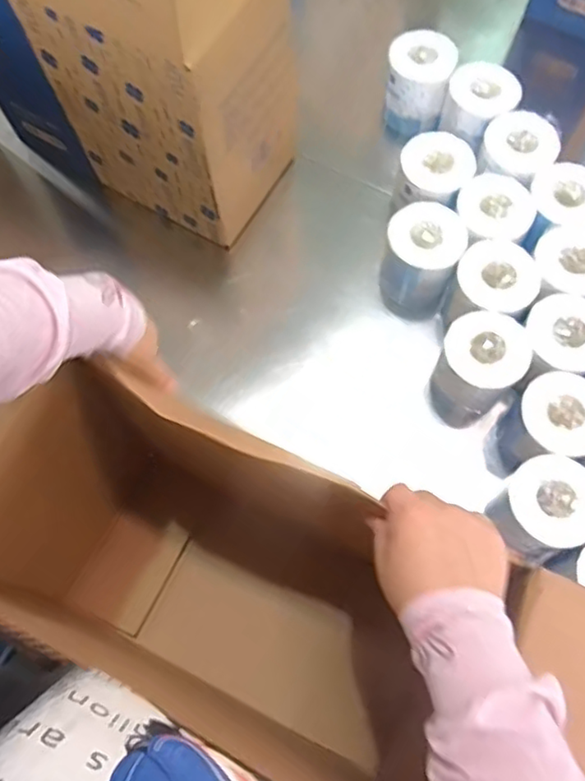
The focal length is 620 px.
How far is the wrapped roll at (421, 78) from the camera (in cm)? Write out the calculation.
Endpoints: (431, 30), (397, 135)
Actual size ≈ 17.1 cm
Apparent size = √((431 - 397)² + (135 - 30)²) = 110 px
Depth = focal length · actual size / apparent size = 620 · 17.1 / 110 = 96.4 cm
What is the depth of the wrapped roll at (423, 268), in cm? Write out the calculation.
Endpoints: (423, 201), (423, 320)
Actual size ≈ 16.4 cm
Apparent size = 320 - 201 = 119 px
Depth = focal length · actual size / apparent size = 620 · 16.4 / 119 = 85.4 cm
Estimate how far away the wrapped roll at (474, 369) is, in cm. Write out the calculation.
Endpoints: (520, 324), (433, 411)
Actual size ≈ 15.7 cm
Apparent size = √((520 - 433)² + (411 - 324)²) = 123 px
Depth = focal length · actual size / apparent size = 620 · 15.7 / 123 = 79.1 cm
